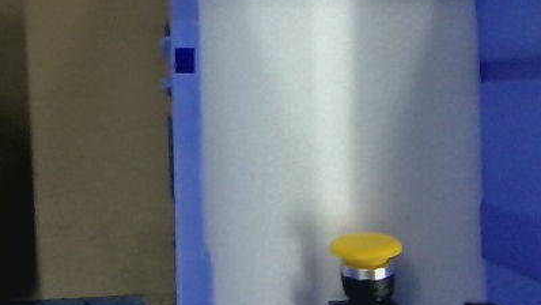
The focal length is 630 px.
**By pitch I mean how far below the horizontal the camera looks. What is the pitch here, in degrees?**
79°

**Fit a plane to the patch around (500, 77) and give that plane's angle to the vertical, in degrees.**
4°

